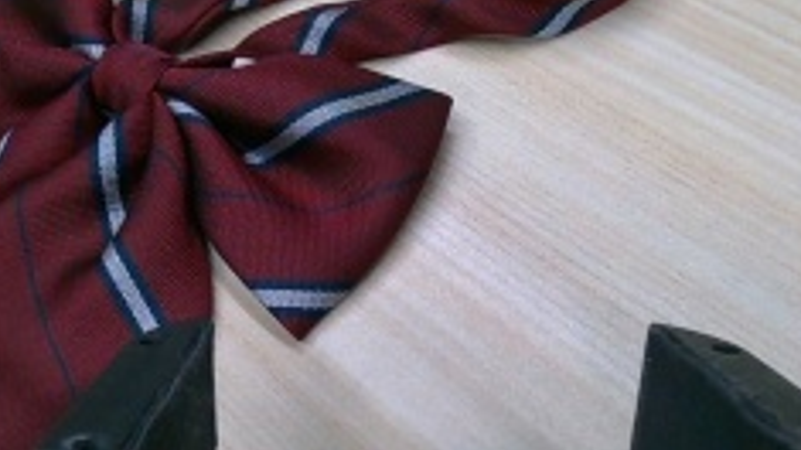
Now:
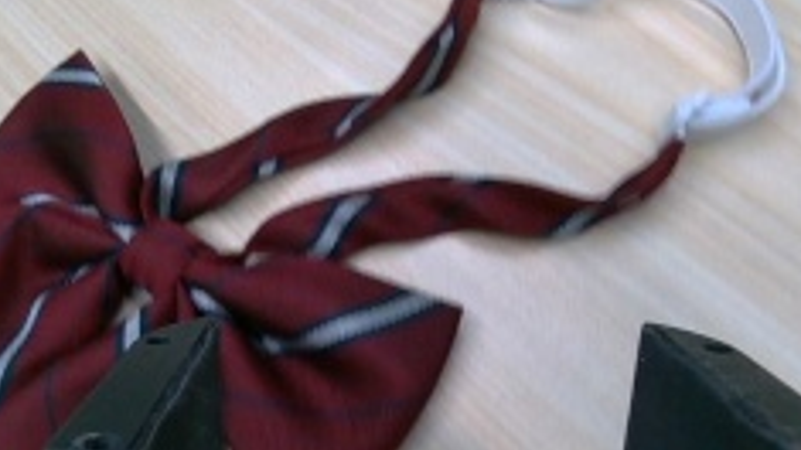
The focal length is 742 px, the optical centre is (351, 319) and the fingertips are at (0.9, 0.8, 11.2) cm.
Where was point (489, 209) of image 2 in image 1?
[473, 10]
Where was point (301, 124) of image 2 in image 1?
out of view
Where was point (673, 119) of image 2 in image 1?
out of view
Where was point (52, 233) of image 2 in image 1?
[20, 65]
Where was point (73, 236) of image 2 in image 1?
[41, 64]
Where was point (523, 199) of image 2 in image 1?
out of view
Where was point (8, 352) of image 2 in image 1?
out of view
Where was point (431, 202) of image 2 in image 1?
[412, 11]
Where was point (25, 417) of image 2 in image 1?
out of view
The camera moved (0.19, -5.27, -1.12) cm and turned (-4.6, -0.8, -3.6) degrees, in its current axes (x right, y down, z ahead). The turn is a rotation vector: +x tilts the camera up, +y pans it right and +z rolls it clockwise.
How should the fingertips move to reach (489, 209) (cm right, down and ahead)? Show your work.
Match in image 1: (473, 10)
Lens distortion: small
With the camera's turn undone = (473, 10) rotated by (4.6, 0.8, 3.6) degrees = (510, -54)
Shift in y = -54 - 209 = -263 px
Pixels from centre = -54 - 319 = -373 px
Depth = (focal length · move down - pixels from centre · move ahead) / shift = (742 · (-5.27) - (-373) · (-1.12)) / (-263) = (-3910.34 - 417.76) / (-263) = -4328.1 / (-263) = 16.5 cm
Right of the camera = (x - centre x) · depth / focal length = (489 - 351) · 16.5 / 742 = 3.1 cm
Down from the camera = (y - centre y) · depth / focal length = (209 - 319) · 16.5 / 742 = -2.4 cm
From the fingertips = (right, down, depth) - fingertips = (3.1, -2.4, 16.5) - (0.9, 0.8, 11.2) = (2.2, -3.2, 5.3) cm
Between the fingers? no
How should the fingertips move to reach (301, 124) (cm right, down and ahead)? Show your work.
Match in image 1: out of view, so can't triangulate
Depth ≈ 17.8 cm
Right of the camera = (x - centre x) · depth / focal length = (301 - 351) · 17.8 / 742 = -1.2 cm
Down from the camera = (y - centre y) · depth / focal length = (124 - 319) · 17.8 / 742 = -4.7 cm
From the fingertips = (right, down, depth) - fingertips = (-1.2, -4.7, 17.8) - (0.9, 0.8, 11.2) = (-2.1, -5.5, 6.6) cm
Between the fingers? no
